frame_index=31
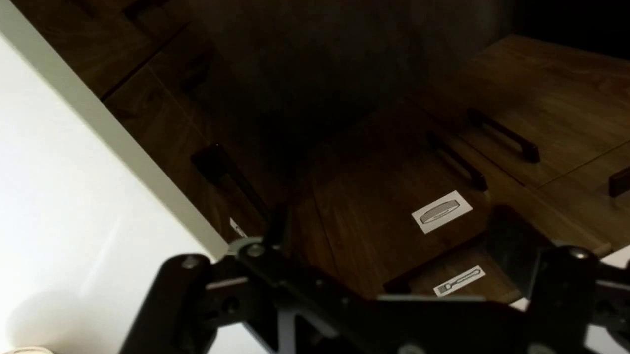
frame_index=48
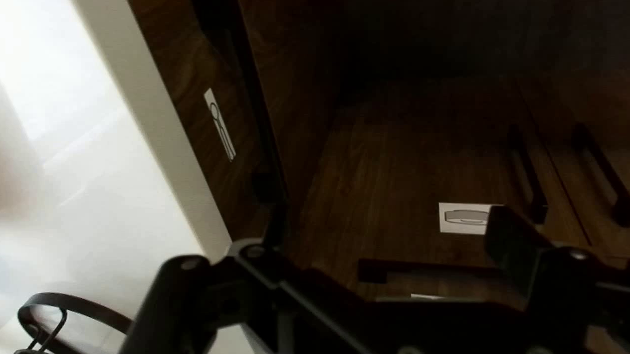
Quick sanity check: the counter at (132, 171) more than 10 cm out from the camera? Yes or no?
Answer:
Yes
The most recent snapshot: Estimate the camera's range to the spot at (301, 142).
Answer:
58.6 cm
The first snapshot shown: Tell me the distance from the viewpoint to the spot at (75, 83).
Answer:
25.4 cm
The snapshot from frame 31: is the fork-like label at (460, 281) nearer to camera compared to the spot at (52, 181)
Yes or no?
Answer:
No
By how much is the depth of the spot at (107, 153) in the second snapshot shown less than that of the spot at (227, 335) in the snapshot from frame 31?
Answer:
11.5 cm
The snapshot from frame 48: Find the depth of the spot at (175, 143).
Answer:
26.0 cm
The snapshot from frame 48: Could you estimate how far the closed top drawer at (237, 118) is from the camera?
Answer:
35.8 cm
